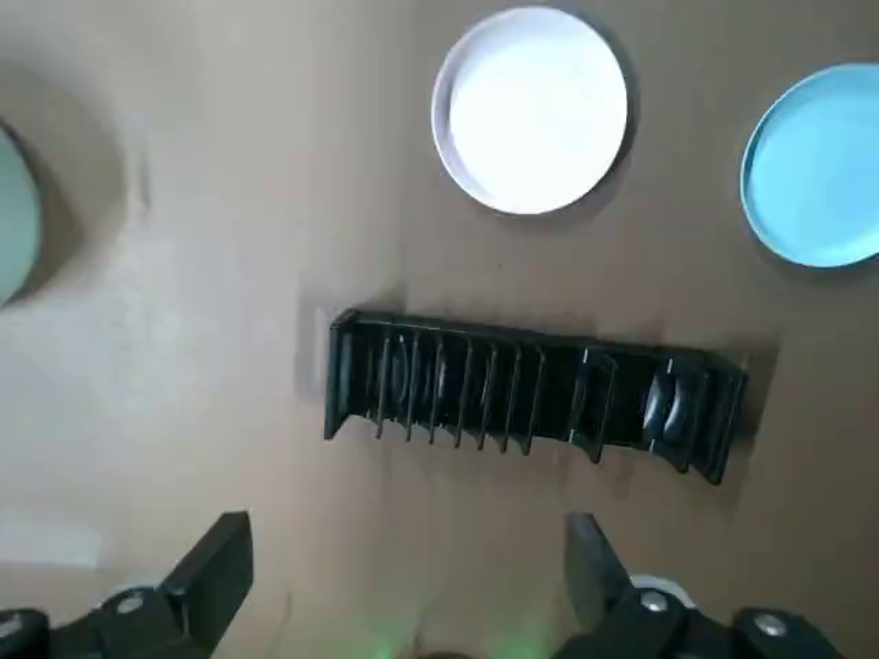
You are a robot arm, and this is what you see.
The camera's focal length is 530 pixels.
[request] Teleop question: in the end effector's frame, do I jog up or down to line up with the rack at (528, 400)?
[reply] down
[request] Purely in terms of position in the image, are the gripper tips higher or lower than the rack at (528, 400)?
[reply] lower
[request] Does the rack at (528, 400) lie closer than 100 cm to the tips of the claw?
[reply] yes
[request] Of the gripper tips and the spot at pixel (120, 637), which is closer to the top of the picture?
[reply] the gripper tips
